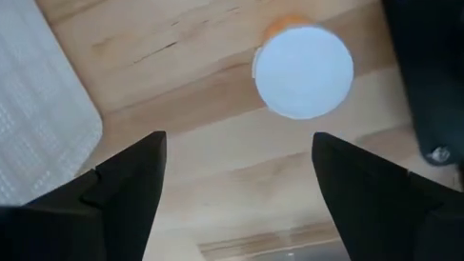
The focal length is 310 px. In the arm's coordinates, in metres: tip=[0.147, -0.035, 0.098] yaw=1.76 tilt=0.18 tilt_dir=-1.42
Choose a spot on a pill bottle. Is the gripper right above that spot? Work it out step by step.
Pill bottle: pixel (304, 70)
Going straight down, the gripper lands at: (251, 94)
Gap right in the image ≈ 0.024 m
Gap up in the image ≈ 0.014 m
Image right, in the arm's axes = (cos(yaw), sin(yaw)) = (cos(1.76), sin(1.76)) = (-0.188, 0.982)
Image up, in the arm's axes = (-sin(yaw), cos(yaw)) = (-0.982, -0.188)
Move = gap right × image right + gap up × image up = 0.024 × (-0.188, 0.982) + 0.014 × (-0.982, -0.188) = (-0.018, 0.021) m
Target = tip + move = (0.147, -0.035) + (-0.018, 0.021) = (0.129, -0.014) m
Length of the move = √((-0.018)² + 0.021²) = 0.028 m
Lined up (within 0.02 m)? 0.028 ≥ 0.02, so no
